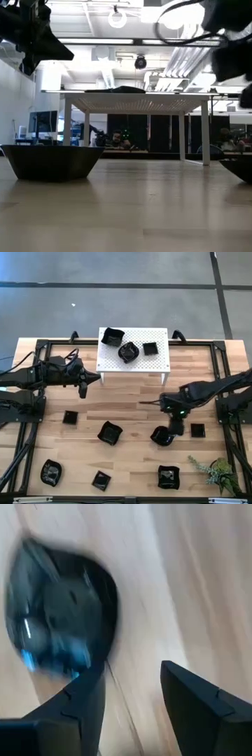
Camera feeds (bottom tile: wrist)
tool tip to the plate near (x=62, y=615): 7 centimetres
